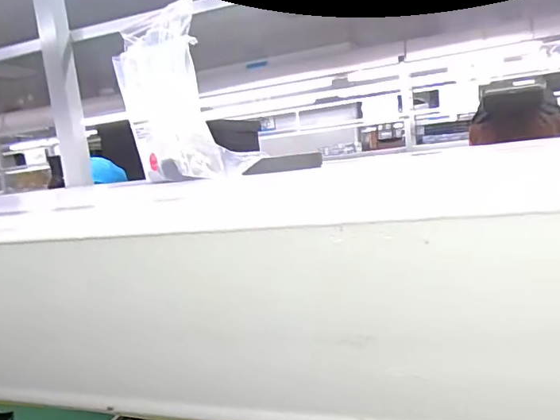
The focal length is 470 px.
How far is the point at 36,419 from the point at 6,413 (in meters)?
0.070

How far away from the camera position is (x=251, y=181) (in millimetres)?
600

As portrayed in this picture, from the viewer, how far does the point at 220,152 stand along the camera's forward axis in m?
0.679

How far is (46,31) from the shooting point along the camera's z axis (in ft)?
2.767

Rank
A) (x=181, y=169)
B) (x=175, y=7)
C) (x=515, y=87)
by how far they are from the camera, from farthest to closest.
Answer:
(x=515, y=87)
(x=175, y=7)
(x=181, y=169)

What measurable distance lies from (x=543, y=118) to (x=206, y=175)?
688 mm

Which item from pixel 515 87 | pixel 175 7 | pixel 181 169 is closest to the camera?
pixel 181 169

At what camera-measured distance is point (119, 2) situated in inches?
40.17

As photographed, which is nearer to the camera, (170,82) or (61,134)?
(170,82)

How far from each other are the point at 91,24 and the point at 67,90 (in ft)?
0.587

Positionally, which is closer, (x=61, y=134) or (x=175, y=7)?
(x=175, y=7)

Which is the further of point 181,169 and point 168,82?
point 168,82

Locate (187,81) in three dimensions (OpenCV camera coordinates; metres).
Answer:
(-0.129, -0.178, 0.649)

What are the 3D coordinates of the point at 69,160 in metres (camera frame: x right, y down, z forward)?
(-0.398, -0.093, 0.874)

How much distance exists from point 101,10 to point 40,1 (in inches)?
6.18

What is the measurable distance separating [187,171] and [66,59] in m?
0.506

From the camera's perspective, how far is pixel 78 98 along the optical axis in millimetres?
892

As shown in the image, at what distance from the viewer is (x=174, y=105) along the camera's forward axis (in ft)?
2.083

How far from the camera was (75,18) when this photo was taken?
911mm

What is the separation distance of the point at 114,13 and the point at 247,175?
0.647 metres

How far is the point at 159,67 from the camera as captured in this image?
615 millimetres

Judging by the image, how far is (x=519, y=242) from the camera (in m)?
0.672

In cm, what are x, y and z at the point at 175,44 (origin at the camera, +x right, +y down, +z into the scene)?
(-13.7, -21.8, 61.6)
